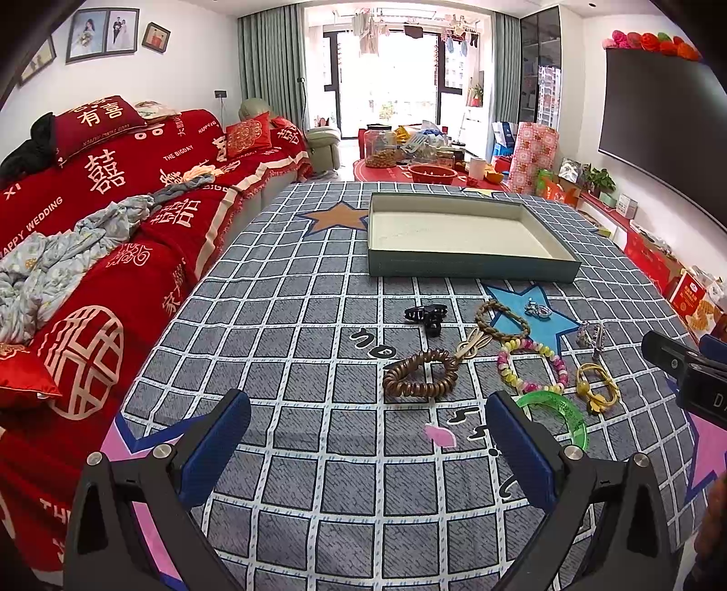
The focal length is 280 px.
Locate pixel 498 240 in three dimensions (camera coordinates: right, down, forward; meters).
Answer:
(0.204, -0.109, 0.392)

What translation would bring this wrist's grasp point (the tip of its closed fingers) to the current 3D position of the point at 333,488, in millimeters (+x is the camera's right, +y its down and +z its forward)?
(-21, 79, 23)

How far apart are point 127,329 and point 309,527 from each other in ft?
2.450

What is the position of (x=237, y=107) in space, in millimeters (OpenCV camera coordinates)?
(-1508, -2374, 2372)

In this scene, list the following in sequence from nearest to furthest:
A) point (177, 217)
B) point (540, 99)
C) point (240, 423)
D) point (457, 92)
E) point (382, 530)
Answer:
1. point (240, 423)
2. point (382, 530)
3. point (177, 217)
4. point (540, 99)
5. point (457, 92)

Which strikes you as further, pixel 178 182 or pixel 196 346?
pixel 178 182

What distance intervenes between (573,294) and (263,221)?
0.509 meters

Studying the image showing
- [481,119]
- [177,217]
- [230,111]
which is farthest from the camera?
[481,119]

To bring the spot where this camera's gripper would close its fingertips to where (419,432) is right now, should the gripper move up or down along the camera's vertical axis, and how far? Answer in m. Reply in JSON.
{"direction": "down", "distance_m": 0.050}

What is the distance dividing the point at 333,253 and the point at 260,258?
0.350 ft

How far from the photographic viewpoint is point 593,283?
0.315 metres

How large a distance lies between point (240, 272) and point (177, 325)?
117mm

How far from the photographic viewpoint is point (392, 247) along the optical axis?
1.223 feet

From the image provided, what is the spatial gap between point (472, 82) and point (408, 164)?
382.9cm

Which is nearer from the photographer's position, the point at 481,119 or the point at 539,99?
the point at 539,99

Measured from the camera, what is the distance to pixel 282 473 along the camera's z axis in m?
0.160

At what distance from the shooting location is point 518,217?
1.505ft

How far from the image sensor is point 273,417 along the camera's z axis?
0.635 ft

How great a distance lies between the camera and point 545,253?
372 mm

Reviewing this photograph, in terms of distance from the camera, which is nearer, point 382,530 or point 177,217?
point 382,530

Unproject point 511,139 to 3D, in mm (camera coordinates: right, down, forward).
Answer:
(1641, -1950, 2435)

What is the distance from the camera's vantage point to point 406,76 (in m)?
3.408

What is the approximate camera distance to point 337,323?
27.0 cm

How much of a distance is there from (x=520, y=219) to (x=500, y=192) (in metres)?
0.190

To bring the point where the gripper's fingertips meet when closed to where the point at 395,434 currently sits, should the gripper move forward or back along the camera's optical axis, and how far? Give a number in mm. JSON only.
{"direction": "forward", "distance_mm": 51}

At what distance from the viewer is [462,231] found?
0.410 m

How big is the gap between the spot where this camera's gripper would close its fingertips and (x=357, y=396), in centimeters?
8.5
